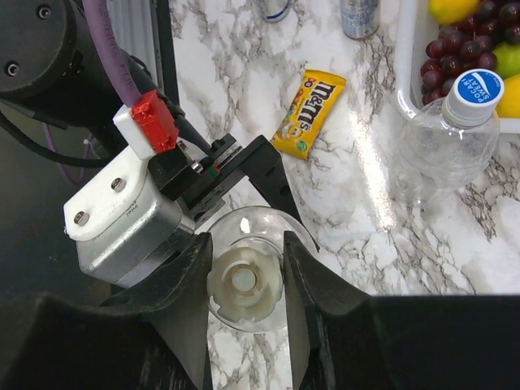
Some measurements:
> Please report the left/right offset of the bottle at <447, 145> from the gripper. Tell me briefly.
Approximately 15 cm to the right.
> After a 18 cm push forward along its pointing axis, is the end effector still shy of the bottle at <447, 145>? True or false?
false
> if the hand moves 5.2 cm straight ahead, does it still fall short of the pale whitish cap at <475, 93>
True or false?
true
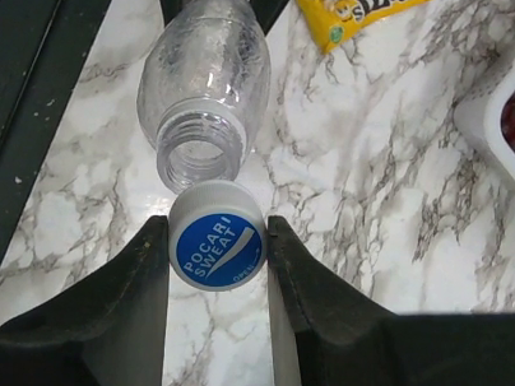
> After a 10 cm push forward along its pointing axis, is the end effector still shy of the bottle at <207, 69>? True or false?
false
